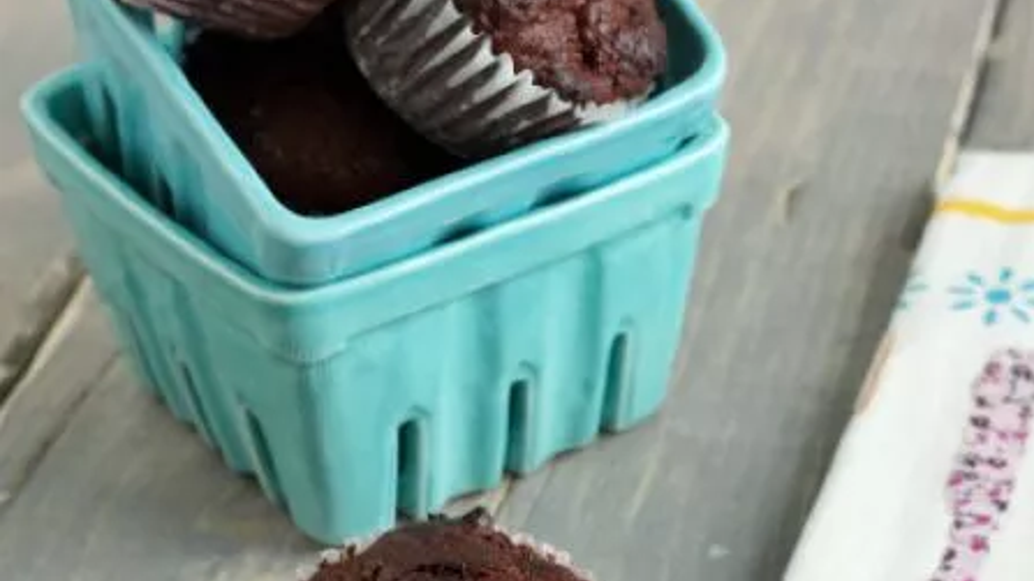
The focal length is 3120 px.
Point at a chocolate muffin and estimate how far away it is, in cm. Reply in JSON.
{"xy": [311, 121], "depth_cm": 66.8}
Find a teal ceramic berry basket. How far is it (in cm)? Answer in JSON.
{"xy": [392, 329], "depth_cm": 66.3}
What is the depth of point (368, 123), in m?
0.67
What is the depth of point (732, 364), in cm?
76.0
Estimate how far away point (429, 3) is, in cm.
65.2
